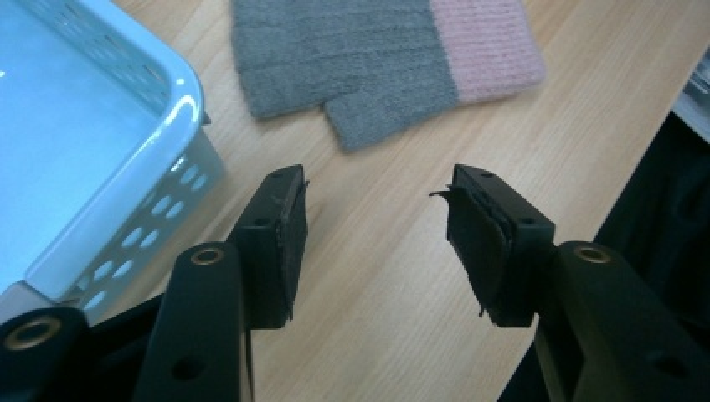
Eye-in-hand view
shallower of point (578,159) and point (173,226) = point (173,226)
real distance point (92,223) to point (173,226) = 75 mm
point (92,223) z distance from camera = 88 mm
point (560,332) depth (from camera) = 69 mm
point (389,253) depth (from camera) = 179 mm
